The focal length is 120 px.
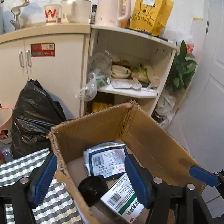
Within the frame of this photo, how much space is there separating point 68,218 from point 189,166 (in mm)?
282

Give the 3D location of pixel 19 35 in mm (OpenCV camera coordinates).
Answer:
(-455, -428, 436)

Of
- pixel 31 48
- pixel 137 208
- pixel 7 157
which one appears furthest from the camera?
pixel 7 157

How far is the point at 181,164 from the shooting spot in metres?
0.248

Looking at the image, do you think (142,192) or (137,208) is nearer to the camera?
(142,192)

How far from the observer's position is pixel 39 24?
0.719 m

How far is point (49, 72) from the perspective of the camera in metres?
0.613

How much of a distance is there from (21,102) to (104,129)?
57.7 cm

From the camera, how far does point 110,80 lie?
2.659ft

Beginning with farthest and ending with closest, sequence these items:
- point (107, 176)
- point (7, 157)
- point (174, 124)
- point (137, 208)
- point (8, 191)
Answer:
point (174, 124)
point (7, 157)
point (107, 176)
point (137, 208)
point (8, 191)

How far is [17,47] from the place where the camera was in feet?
1.591

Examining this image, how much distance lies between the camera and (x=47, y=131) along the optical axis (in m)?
0.647

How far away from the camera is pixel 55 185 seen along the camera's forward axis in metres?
0.209

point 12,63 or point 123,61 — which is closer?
point 12,63

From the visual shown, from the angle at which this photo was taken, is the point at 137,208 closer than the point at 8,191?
No

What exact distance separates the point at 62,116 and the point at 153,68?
29.13 inches

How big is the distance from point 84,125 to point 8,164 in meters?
0.223

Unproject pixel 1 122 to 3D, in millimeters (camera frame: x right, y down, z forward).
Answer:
(-855, 62, 697)

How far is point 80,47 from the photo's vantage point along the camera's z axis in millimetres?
545

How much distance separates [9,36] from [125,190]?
843mm

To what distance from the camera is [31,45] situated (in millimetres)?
498

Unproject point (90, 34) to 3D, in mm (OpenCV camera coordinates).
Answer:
(-89, -382, 521)

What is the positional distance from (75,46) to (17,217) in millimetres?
647
